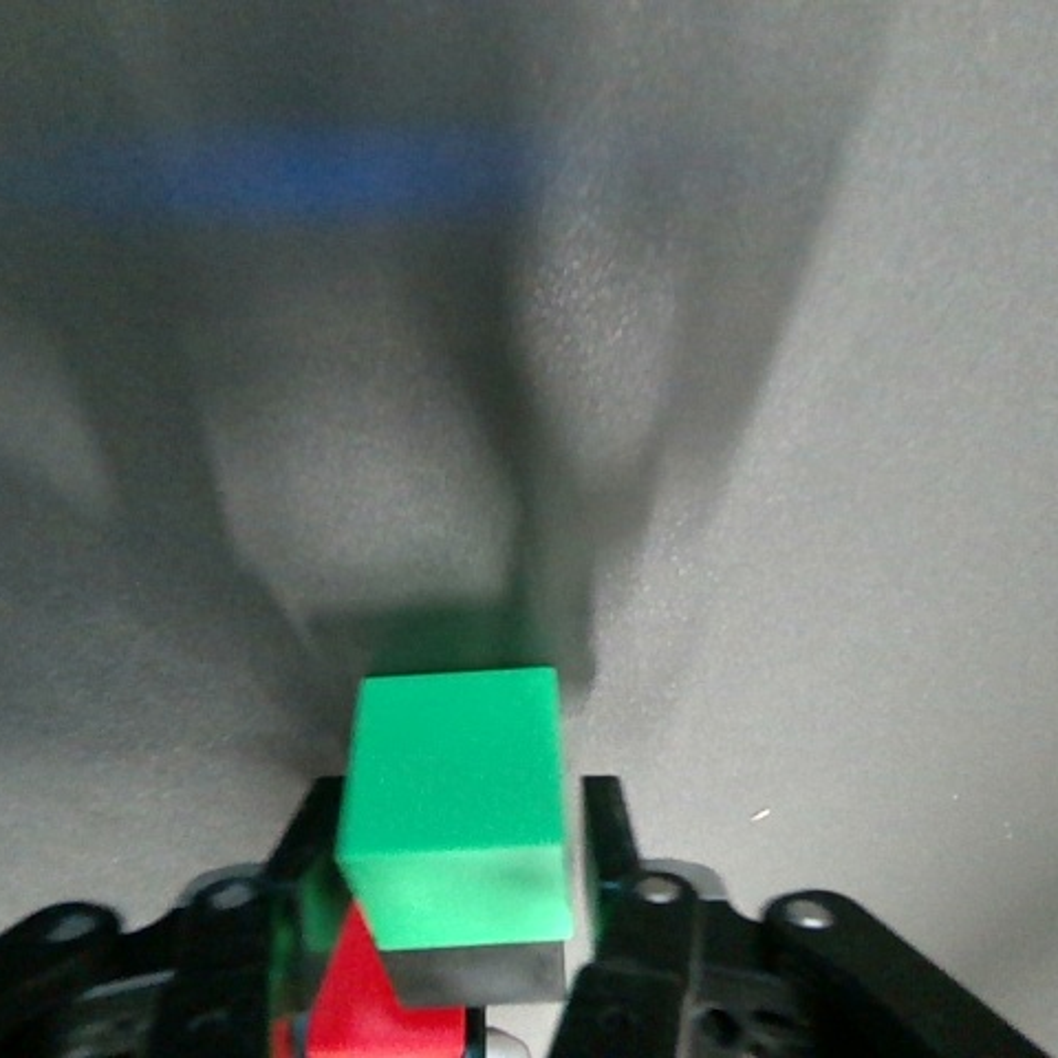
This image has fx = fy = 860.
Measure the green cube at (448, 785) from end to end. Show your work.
Real size ~ 4.3 cm
Endpoints: (442, 675), (458, 946)
Apparent size = sqrt((458 - 442)**2 + (946 - 675)**2) = 271 px
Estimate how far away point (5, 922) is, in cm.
21.8
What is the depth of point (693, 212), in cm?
10.1
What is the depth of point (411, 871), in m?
0.12
